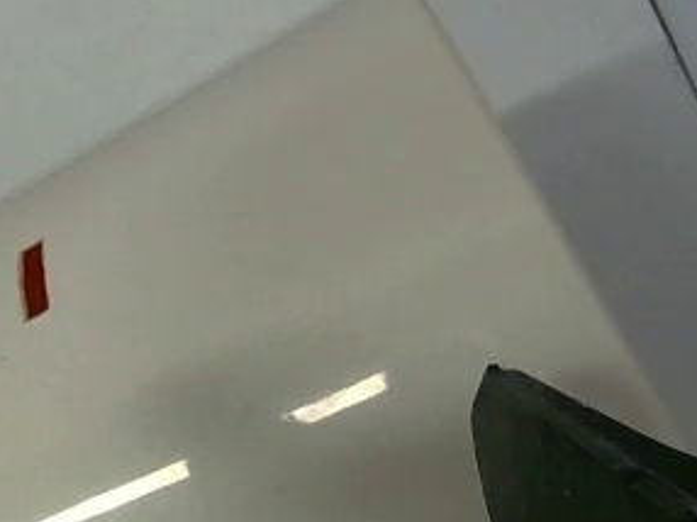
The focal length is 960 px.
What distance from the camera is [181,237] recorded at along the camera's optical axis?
0.203m

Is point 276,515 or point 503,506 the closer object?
point 503,506

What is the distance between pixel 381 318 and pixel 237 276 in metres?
0.031

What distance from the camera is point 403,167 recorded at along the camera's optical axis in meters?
0.195

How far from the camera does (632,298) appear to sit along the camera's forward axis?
1.364 feet

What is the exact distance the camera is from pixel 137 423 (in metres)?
0.190

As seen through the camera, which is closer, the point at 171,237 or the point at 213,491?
the point at 213,491

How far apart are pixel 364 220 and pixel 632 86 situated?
10.56 inches

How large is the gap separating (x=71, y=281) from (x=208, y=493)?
0.194 feet

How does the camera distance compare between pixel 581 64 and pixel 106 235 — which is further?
pixel 581 64

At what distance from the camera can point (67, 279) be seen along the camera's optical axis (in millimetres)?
209

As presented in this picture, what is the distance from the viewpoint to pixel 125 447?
0.619 ft

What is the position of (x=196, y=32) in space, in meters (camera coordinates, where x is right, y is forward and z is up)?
(-0.077, 0.480, 0.115)

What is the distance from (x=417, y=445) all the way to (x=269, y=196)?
0.194 feet

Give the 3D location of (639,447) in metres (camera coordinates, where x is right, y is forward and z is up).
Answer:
(0.031, 0.111, -0.020)

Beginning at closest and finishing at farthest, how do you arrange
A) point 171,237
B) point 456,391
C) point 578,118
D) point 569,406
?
point 569,406 → point 456,391 → point 171,237 → point 578,118

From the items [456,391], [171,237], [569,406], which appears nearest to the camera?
[569,406]

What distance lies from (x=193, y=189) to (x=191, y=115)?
2.5 centimetres

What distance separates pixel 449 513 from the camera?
0.175 metres

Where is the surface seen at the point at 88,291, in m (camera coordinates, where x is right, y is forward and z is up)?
(-0.057, 0.205, -0.007)

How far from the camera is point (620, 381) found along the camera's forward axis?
17.7 centimetres

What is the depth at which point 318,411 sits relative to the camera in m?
0.182

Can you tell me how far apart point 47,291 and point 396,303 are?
0.080 m
